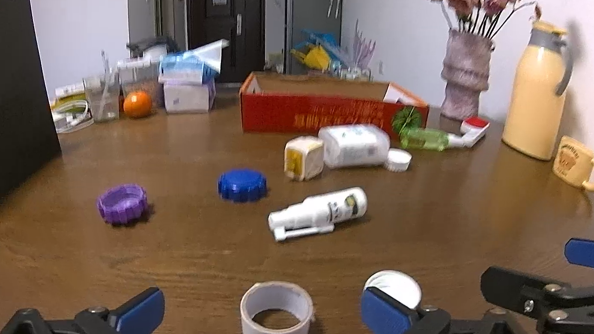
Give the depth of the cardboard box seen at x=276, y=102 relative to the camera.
50.4 cm
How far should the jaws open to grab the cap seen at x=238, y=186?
5.4 cm
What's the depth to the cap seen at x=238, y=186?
34.1 cm
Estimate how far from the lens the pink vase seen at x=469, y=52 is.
60.3 cm
